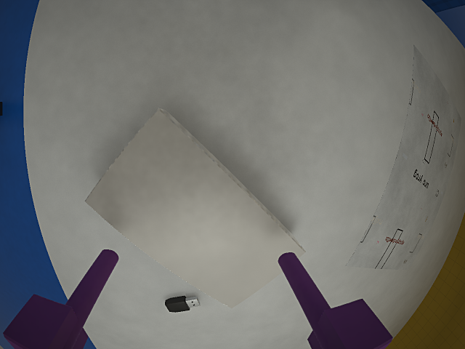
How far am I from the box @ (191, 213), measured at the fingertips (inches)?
Roughly 1.3 in
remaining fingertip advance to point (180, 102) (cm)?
Roughly 5.3 cm
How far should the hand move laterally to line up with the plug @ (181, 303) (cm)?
Left: 1.9 cm
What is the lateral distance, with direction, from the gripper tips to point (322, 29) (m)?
Right: 0.107 m
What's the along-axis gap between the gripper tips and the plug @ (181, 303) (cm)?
Roughly 4.6 cm
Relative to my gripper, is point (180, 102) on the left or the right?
Left
